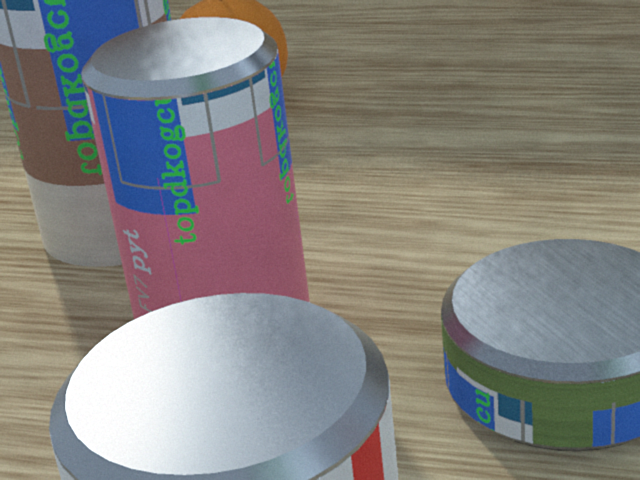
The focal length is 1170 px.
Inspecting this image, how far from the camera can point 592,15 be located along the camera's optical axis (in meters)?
0.729

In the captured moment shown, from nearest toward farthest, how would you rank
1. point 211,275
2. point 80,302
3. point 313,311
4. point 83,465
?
point 83,465, point 313,311, point 211,275, point 80,302

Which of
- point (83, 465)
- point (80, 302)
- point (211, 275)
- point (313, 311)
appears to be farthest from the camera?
point (80, 302)

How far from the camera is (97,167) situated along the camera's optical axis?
0.493 metres

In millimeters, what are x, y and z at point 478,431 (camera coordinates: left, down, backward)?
(-53, 64, -393)

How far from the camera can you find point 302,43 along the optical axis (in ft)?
2.423

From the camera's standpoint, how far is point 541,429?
14.68 inches

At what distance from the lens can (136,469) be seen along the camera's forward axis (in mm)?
204

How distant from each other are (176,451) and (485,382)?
188 millimetres

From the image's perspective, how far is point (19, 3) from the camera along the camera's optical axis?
460 millimetres

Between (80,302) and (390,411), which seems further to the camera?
(80,302)

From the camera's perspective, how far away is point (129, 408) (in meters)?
0.219

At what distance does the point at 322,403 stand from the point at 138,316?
218mm

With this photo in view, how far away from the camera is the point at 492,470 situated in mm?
375

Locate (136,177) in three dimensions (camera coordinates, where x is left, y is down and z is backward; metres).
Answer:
(0.060, -0.020, -0.383)

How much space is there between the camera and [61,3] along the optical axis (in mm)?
458

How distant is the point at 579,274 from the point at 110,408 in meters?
0.227

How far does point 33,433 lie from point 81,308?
8.1cm

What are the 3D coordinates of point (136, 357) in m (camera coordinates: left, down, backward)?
(0.037, 0.023, -0.234)

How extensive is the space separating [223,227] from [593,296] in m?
0.126

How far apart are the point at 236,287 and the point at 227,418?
0.620 ft
